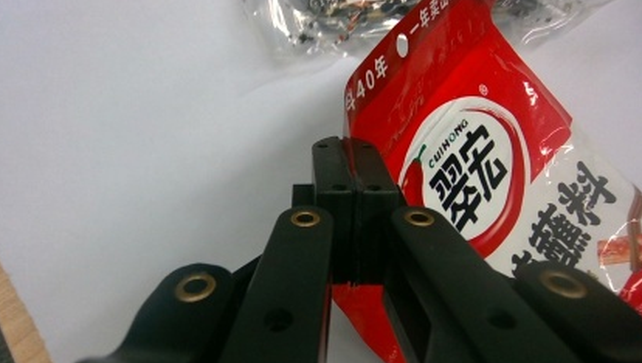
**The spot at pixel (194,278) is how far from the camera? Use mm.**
Approximately 63 mm.

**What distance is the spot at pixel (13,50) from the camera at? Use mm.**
Approximately 194 mm.

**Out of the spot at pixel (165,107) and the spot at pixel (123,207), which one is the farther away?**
The spot at pixel (165,107).

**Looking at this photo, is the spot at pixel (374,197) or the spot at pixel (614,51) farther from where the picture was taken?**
The spot at pixel (614,51).

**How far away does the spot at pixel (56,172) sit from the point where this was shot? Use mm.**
Approximately 166 mm.

